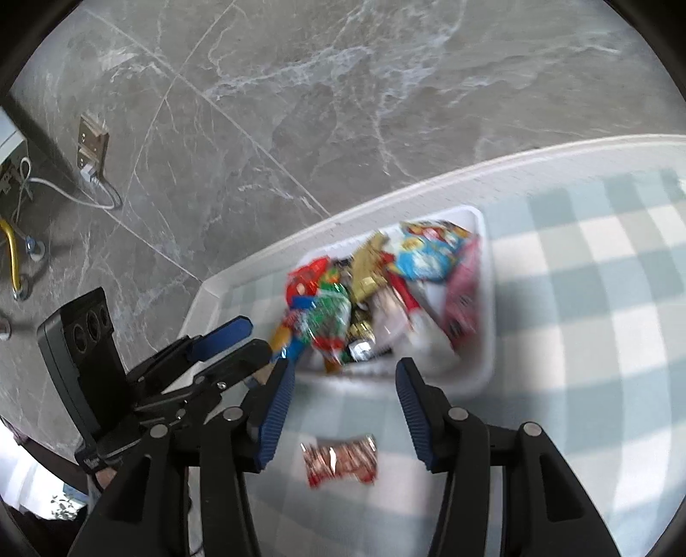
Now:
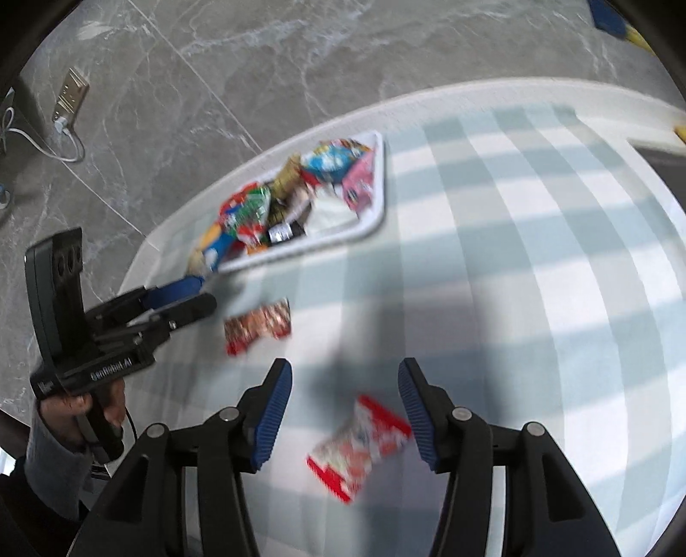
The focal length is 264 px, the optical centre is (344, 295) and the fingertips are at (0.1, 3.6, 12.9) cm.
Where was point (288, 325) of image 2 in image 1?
[375, 467]
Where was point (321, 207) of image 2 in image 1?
[417, 341]
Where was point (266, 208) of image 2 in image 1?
[345, 319]
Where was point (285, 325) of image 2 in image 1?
[371, 467]
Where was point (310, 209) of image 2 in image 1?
[401, 338]
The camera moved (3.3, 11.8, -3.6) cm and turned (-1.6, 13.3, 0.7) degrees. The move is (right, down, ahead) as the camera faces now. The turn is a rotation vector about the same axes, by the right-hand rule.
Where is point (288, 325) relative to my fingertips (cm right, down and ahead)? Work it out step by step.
Match in image 1: (375, 467)
Lens distortion: too large to triangulate
Estimated depth ≈ 23.5 cm
Right of the camera = (x − centre x) × depth ÷ focal length = (288 − 344) × 23.5 ÷ 264 = -5.0 cm
Down from the camera = (y − centre y) × depth ÷ focal length = (325 − 295) × 23.5 ÷ 264 = 2.7 cm
Offset = (right, down, depth) − fingertips = (-5.0, 2.7, 23.5) − (0.1, 3.6, 12.9) = (-5.1, -0.9, 10.6) cm
Between the fingers? no
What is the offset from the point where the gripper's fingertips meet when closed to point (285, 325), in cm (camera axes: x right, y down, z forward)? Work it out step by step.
Match in image 1: (371, 467)
Lens distortion: too large to triangulate
Estimated depth ≈ 23.3 cm
Right of the camera = (x − centre x) × depth ÷ focal length = (285 − 344) × 23.3 ÷ 264 = -5.2 cm
Down from the camera = (y − centre y) × depth ÷ focal length = (325 − 295) × 23.3 ÷ 264 = 2.6 cm
Offset = (right, down, depth) − fingertips = (-5.2, 2.6, 23.3) − (0.1, 3.6, 12.9) = (-5.3, -1.0, 10.4) cm
Between the fingers? no
